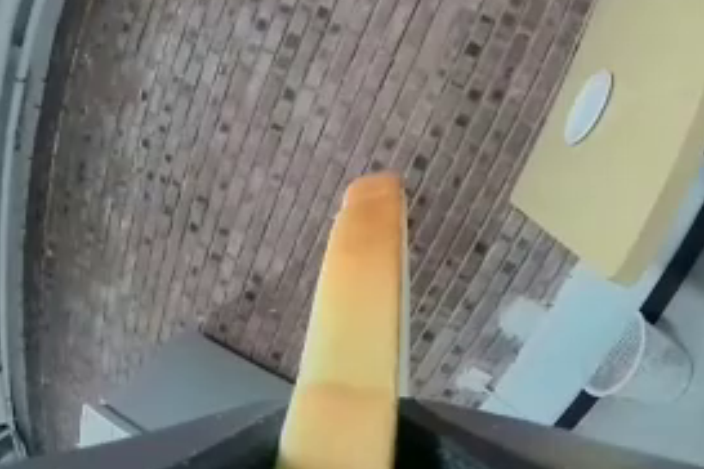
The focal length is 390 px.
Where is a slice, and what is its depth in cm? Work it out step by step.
Position in the image: (336, 398)
Edges: (294, 389), (399, 400)
Size in pixels = √((399 - 294)² + (400 - 389)²) = 106 px
Actual size ≈ 2.7 cm
Depth = focal length × actual size / size in pixels = 390 × 2.7 / 106 = 9.9 cm
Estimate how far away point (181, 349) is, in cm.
141.5
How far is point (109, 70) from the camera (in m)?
1.368
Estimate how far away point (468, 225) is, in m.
1.254
